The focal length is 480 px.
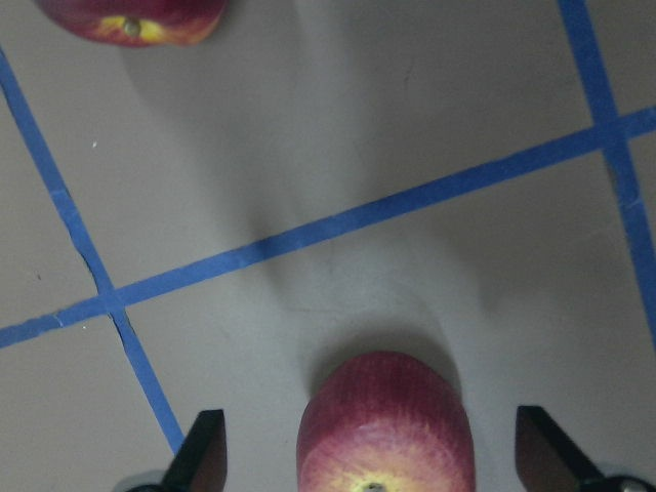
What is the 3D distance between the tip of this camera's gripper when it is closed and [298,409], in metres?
0.065

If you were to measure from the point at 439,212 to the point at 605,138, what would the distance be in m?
0.068

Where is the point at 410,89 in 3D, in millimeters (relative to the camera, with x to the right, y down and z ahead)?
(31, -61, 182)

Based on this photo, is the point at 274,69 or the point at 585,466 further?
the point at 274,69

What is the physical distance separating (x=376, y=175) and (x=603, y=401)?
0.456 feet

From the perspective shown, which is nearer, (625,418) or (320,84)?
(320,84)

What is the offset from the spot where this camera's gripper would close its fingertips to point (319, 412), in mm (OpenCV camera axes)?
(-17, 1, 10)

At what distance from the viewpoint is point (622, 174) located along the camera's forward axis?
18.3 cm

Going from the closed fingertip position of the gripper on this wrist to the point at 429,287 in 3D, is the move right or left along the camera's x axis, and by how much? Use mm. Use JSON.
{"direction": "right", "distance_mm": 29}

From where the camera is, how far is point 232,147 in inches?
7.57

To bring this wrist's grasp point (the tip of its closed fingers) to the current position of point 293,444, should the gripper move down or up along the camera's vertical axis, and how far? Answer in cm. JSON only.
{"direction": "down", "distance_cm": 3.4}

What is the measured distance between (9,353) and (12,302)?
0.026 m

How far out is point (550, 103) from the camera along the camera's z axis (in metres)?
0.179

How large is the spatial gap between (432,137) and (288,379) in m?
0.121

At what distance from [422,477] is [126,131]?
172mm

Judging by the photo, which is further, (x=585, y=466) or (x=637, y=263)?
(x=637, y=263)

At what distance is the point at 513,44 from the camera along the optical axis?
17.6 centimetres

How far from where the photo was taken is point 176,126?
0.192 m

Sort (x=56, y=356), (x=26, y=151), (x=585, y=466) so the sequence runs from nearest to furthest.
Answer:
(x=585, y=466) < (x=26, y=151) < (x=56, y=356)

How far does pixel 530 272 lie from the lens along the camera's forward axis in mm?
195

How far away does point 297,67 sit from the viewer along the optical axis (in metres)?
0.183

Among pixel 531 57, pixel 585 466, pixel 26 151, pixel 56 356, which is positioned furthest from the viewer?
pixel 56 356

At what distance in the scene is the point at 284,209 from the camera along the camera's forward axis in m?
0.197

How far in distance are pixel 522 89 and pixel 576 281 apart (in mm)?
80

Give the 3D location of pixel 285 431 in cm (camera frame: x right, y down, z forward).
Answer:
(-2.1, 8.5, 22.0)

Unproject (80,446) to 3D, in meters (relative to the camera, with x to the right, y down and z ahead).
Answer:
(-0.122, 0.097, 0.232)

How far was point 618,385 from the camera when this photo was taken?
204mm
